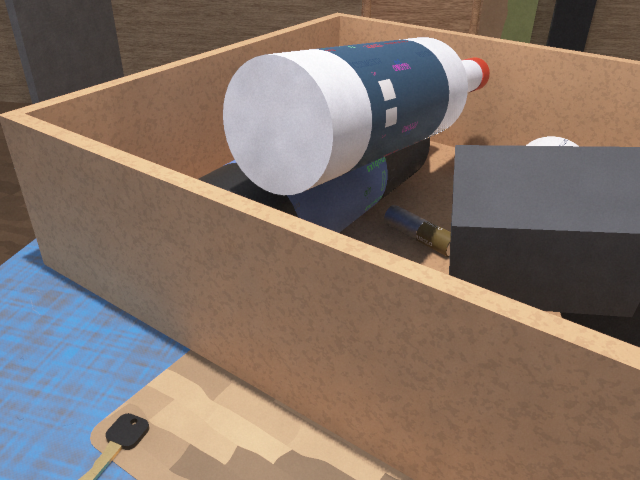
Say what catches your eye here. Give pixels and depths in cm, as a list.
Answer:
- block (549, 225): 25.3 cm
- battery (418, 229): 45.8 cm

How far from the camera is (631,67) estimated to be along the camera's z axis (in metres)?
0.496

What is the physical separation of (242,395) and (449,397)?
0.441 feet

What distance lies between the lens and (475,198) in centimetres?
26.9

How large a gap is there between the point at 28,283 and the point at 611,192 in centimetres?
38.6

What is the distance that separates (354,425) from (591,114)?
15.45 inches

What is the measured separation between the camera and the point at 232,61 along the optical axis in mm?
522

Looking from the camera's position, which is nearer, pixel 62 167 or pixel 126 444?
pixel 126 444

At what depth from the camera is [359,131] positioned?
313 mm

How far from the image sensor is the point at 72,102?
40.4 centimetres

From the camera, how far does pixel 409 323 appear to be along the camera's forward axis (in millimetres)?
243

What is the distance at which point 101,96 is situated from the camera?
1.384 feet

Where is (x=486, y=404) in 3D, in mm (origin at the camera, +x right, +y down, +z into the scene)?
(69, 68, 238)

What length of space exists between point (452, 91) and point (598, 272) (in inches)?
7.50

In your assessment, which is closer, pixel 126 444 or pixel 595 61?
pixel 126 444

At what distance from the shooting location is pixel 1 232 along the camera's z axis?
2.199 metres

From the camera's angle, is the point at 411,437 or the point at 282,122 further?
the point at 282,122

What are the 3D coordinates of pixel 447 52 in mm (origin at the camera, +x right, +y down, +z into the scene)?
(93, -137, 420)
